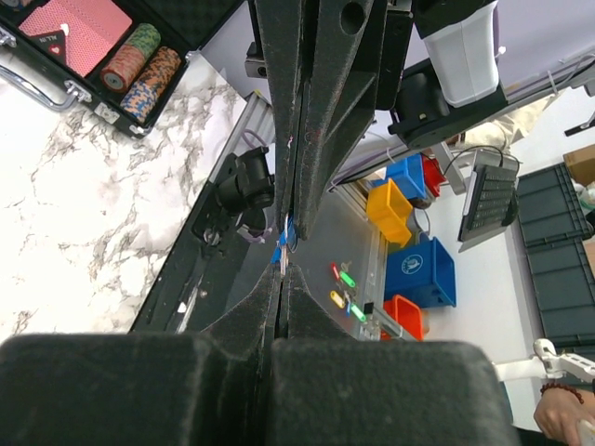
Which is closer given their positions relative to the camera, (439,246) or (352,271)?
(352,271)

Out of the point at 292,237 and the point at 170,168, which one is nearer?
the point at 292,237

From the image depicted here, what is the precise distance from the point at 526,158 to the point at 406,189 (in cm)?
209.5

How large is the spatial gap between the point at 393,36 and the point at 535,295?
2.394 meters

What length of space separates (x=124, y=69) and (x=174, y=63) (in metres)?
0.107

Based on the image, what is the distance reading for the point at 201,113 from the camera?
2.265 feet

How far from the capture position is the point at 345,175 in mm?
927

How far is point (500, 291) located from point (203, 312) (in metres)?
2.193

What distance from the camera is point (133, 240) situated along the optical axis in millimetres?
518

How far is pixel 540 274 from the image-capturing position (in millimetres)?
2121

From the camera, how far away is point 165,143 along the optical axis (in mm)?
606

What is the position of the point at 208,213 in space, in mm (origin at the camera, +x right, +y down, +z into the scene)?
(-158, -25, 630)

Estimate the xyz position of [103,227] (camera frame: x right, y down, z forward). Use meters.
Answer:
(-0.267, 0.000, 0.491)

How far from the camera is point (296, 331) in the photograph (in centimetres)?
8.2

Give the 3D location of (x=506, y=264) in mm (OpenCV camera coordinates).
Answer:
(1321, 236, 2316)

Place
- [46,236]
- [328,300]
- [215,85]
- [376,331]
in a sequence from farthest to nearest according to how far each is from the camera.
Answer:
[376,331], [328,300], [215,85], [46,236]

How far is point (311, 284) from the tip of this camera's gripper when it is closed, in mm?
649

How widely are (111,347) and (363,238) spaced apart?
3.298 ft

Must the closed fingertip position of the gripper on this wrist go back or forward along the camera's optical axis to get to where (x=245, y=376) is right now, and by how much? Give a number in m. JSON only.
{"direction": "back", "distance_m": 0.102}

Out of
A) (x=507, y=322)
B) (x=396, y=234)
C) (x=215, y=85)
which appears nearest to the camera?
(x=215, y=85)

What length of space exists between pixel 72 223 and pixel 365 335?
2.188 feet

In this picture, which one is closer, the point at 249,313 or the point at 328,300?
the point at 249,313

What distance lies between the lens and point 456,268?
100.25 inches

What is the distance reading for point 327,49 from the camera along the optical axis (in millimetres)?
124

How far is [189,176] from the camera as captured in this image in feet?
2.054

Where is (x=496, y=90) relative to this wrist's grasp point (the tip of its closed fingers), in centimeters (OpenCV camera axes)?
(22.2, -16.9, 24.6)

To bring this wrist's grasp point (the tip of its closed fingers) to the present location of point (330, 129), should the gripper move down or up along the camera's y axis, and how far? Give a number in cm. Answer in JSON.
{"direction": "up", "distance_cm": 5.8}
